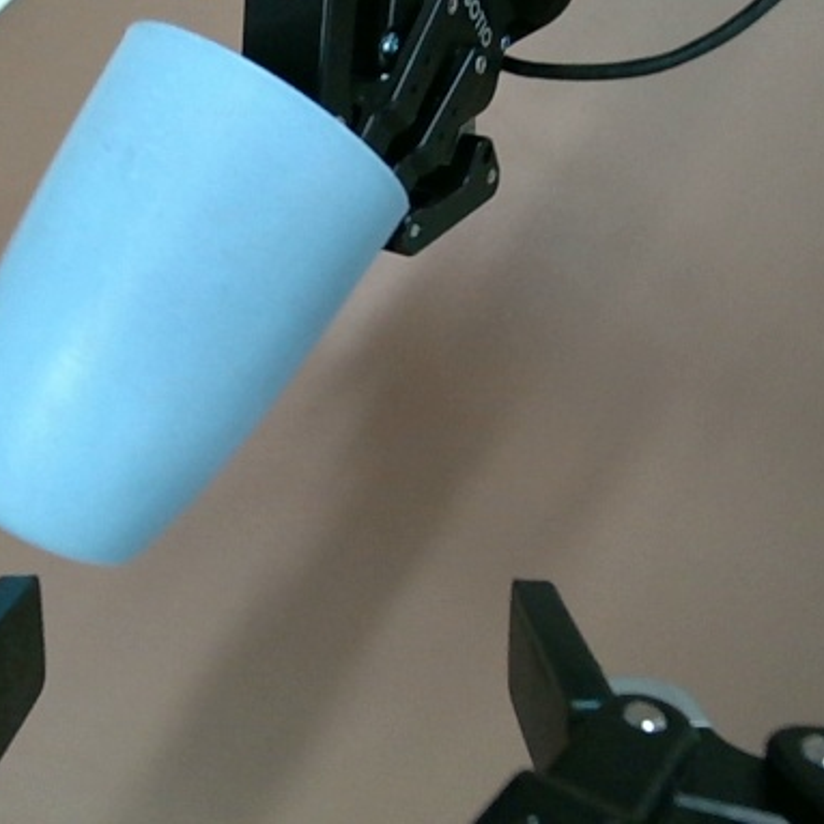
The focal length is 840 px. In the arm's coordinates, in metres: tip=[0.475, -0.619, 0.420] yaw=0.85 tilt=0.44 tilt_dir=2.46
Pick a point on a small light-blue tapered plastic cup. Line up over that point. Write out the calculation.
Small light-blue tapered plastic cup: pixel (207, 216)
Spot straight below the gripper: (330, 622)
Gap right in the image ≈ -0.011 m
Gap up in the image ≈ 0.078 m
Image right, in the arm's axes = (cos(yaw), sin(yaw)) = (cos(0.85), sin(0.85)) = (0.660, 0.751)
Image up, in the arm's axes = (-sin(yaw), cos(yaw)) = (-0.751, 0.660)
Move = gap right * image right + gap up * image up = -0.011 * (0.660, 0.751) + 0.078 * (-0.751, 0.660) = (-0.066, 0.043) m
Goal = tip + move = (0.475, -0.619) + (-0.066, 0.043) = (0.409, -0.576) m
Distance to move = sqrt((-0.066)^2 + 0.043^2) = 0.079 m
Lined up before the move (within 0.02 m)? 0.079 >= 0.02, so no
